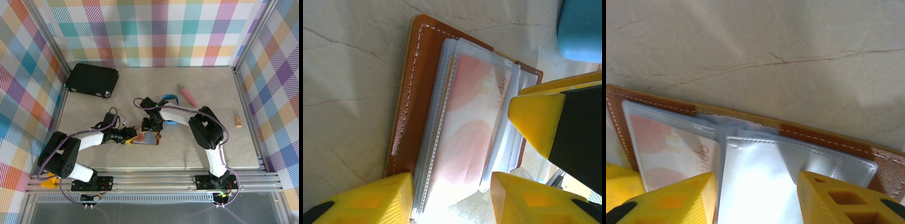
From the camera, the blue tray located at [582, 25] is more distant than point [467, 161] by 6.0 centimetres.
The direct distance between the blue tray located at [582, 25] and point [460, 60] works out to 16.0 centimetres.
The difference in camera distance, point [555, 18] minus point [463, 34], is 9.7 centimetres.
In this image, the depth of point [472, 213] is roughly 16.8 centimetres.
